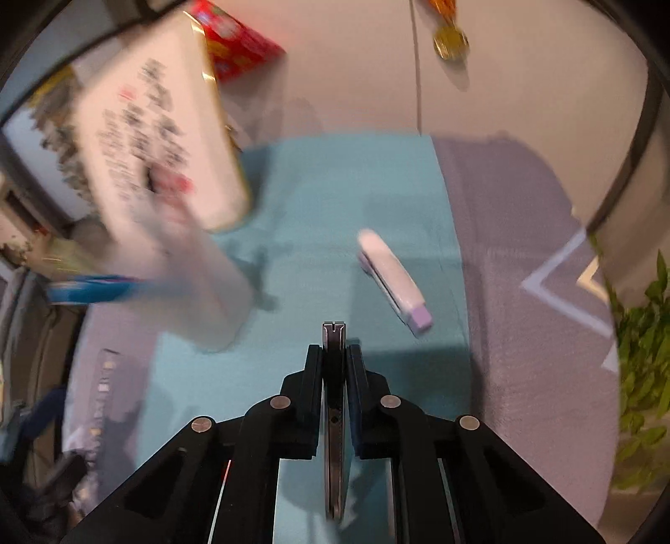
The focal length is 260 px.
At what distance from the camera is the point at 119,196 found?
20.2 centimetres

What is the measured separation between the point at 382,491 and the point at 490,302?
14.1 cm

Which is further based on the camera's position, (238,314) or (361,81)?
(361,81)

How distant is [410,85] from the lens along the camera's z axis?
34.4 cm

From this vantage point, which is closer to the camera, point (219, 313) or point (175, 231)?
point (175, 231)

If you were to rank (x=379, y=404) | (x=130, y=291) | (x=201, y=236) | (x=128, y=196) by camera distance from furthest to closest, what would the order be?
(x=128, y=196), (x=201, y=236), (x=130, y=291), (x=379, y=404)

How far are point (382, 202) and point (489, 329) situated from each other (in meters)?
0.137

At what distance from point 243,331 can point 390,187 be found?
0.588ft

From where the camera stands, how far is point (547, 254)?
16.0 centimetres

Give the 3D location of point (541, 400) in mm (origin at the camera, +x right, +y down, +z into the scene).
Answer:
(136, 75, 115)

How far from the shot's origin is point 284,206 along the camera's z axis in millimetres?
238

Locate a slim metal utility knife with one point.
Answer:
(334, 335)

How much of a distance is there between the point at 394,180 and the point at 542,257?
0.154 metres

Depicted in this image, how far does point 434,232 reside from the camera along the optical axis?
7.53 inches

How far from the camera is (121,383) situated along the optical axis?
0.176 m

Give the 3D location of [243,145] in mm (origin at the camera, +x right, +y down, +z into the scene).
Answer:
(-215, -336, 526)

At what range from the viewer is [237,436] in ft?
0.199

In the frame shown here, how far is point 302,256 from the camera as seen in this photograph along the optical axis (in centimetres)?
20.4
